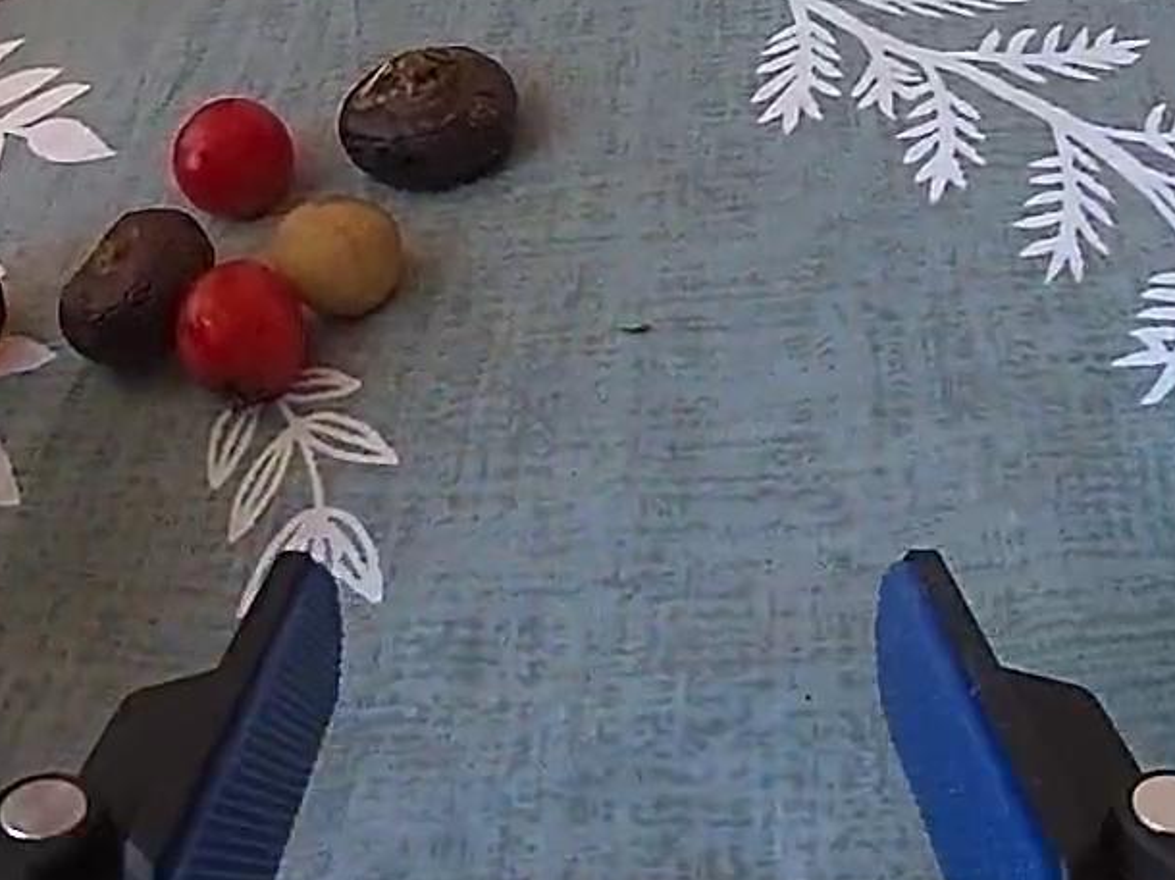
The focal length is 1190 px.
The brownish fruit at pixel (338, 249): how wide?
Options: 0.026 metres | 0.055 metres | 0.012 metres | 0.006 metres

0.026 metres

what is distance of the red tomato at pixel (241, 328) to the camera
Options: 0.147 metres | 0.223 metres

0.223 metres

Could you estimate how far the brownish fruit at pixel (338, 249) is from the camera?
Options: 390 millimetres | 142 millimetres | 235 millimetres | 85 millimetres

235 millimetres

